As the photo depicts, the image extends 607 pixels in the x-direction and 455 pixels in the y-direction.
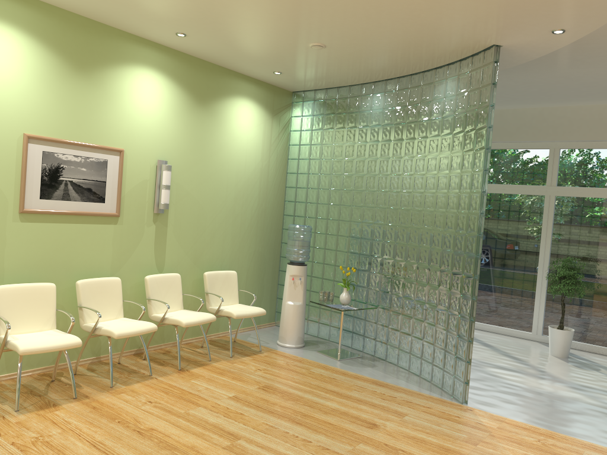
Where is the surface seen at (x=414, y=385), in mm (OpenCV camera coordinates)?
(1133, 1619, 5387)

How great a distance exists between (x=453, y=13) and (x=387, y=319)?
136 inches

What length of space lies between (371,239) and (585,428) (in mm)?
2960

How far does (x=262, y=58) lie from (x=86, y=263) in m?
2.88

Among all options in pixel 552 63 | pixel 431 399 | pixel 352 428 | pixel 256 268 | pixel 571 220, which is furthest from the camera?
pixel 571 220

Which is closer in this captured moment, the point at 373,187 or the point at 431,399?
the point at 431,399

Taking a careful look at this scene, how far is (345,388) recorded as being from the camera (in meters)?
5.13

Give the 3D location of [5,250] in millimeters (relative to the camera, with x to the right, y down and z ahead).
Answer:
(-2580, 197, 4545)

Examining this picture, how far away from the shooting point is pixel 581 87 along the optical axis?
21.5ft

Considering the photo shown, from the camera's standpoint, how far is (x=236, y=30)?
16.4 ft

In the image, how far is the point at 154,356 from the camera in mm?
5649

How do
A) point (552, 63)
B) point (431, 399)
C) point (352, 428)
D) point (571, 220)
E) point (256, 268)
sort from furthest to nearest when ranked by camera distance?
point (571, 220), point (256, 268), point (552, 63), point (431, 399), point (352, 428)

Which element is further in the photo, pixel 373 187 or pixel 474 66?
pixel 373 187

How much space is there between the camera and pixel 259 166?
7037mm

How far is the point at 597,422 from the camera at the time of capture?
15.6 ft

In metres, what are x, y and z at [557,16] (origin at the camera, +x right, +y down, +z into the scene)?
(1.96, -1.63, 4.05)

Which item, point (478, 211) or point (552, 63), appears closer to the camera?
point (478, 211)

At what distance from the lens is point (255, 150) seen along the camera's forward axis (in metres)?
6.95

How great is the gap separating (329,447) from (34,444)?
6.63 feet

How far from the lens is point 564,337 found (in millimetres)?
6989

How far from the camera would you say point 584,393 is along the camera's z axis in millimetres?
5560

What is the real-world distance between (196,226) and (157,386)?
2.07m

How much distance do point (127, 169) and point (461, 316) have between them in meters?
3.67
